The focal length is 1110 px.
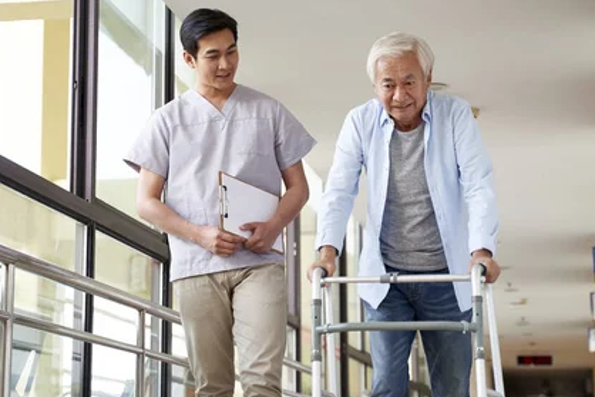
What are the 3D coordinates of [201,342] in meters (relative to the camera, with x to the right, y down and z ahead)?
(-0.23, 0.35, 2.67)

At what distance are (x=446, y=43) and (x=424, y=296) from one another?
3400 millimetres

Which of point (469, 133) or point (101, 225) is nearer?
point (469, 133)

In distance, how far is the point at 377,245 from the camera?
2.91 metres

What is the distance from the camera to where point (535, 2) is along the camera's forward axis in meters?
5.46

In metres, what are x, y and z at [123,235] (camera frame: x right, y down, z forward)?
(-0.79, 0.17, 4.99)

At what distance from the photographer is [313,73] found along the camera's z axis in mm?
6577

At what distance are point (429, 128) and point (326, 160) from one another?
5791 mm

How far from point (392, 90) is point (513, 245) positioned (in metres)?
9.08

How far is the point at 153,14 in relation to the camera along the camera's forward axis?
18.5 feet

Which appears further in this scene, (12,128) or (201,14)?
(12,128)

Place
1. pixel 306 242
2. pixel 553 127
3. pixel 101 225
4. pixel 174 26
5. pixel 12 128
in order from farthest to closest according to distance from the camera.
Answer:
pixel 306 242, pixel 553 127, pixel 174 26, pixel 101 225, pixel 12 128

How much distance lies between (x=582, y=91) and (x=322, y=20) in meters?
2.01

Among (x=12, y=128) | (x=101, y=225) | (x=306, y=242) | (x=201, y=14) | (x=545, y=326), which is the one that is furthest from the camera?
(x=545, y=326)

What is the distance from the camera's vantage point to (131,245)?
516 centimetres

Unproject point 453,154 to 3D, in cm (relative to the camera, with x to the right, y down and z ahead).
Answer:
(40, -11, 288)

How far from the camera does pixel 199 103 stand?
9.19ft

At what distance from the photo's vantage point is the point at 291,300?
834 centimetres

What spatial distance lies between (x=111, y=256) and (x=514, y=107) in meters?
3.27

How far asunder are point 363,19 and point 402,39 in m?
2.87

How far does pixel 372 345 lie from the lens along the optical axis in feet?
9.49

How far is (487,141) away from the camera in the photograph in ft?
26.3

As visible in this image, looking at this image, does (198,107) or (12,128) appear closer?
(198,107)
